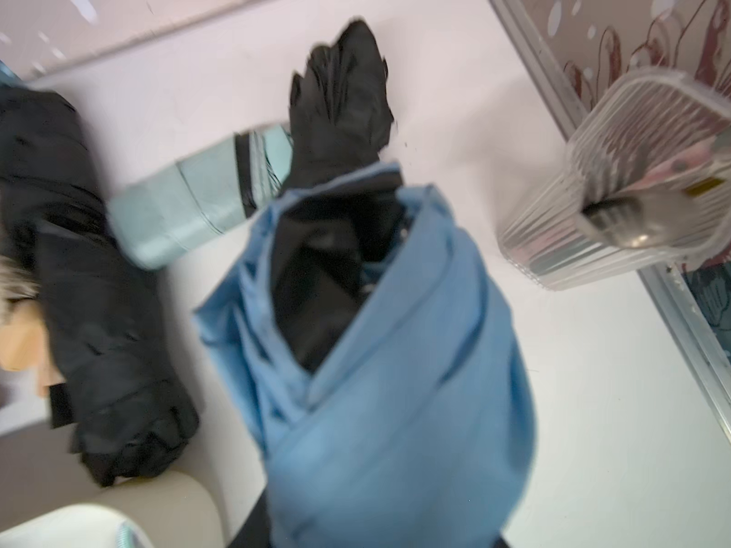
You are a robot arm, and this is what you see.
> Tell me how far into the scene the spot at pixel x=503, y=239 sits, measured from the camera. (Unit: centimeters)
25.7 cm.
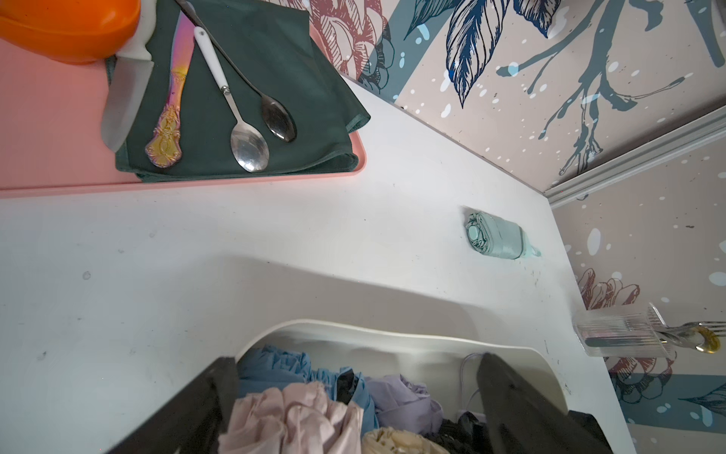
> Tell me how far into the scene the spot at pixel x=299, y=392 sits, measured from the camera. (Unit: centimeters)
13.3 cm.
